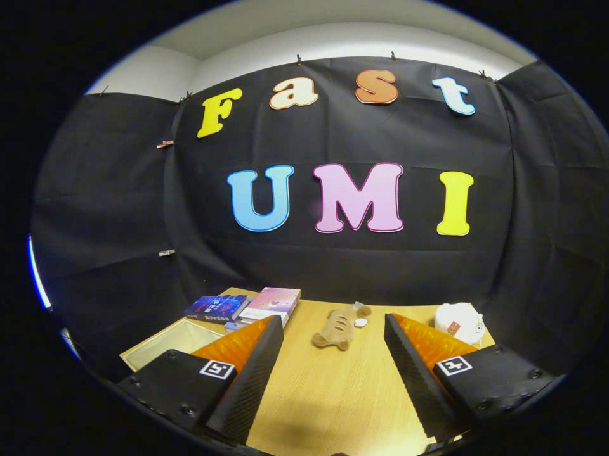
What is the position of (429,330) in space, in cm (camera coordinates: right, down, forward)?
(7.3, 7.2, 9.4)

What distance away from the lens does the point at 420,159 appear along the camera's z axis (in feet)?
2.225

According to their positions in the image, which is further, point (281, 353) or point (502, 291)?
point (502, 291)

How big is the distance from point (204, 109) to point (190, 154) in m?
0.333

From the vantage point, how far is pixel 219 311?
0.661 m

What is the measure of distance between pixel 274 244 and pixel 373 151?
0.609 m

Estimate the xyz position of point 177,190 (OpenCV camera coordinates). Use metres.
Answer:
(-0.764, -0.259, 1.052)

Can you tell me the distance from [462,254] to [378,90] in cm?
89.6

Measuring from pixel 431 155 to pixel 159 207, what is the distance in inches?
55.00

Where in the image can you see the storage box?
(161, 345)

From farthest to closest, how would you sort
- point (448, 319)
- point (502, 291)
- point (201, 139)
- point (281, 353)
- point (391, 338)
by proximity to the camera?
point (201, 139)
point (502, 291)
point (281, 353)
point (448, 319)
point (391, 338)

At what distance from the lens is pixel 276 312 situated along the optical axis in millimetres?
609

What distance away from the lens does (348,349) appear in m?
0.497

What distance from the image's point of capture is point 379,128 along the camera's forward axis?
2.296 feet

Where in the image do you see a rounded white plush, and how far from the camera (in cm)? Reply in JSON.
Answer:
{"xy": [459, 318], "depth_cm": 39.3}

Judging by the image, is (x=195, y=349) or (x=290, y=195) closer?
(x=195, y=349)

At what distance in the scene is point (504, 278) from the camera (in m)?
0.591

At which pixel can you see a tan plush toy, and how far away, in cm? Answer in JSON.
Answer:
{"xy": [338, 327], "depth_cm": 54.3}

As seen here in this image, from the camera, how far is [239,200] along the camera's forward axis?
919 millimetres

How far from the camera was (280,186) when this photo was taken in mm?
851
